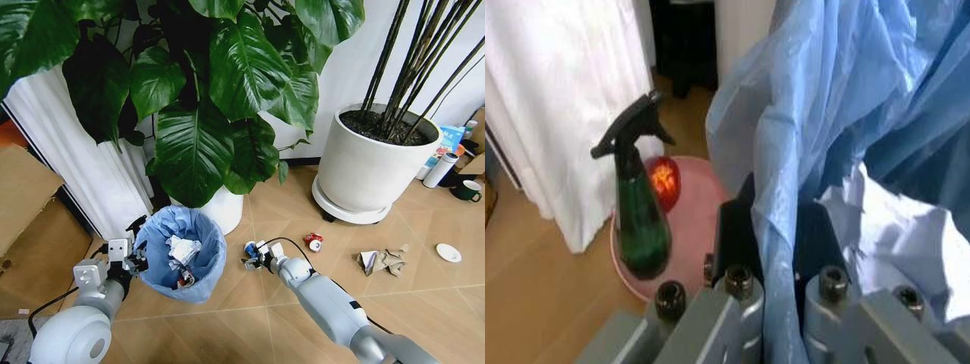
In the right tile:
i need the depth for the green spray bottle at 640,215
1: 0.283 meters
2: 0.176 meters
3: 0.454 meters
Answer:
3
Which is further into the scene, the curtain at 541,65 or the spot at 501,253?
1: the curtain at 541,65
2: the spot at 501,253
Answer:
2
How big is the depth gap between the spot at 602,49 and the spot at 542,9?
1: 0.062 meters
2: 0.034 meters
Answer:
1
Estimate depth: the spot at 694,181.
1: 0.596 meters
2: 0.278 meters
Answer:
1
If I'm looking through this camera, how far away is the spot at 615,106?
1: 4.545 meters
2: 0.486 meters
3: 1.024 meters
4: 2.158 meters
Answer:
2
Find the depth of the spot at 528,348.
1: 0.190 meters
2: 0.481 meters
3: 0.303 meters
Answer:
2
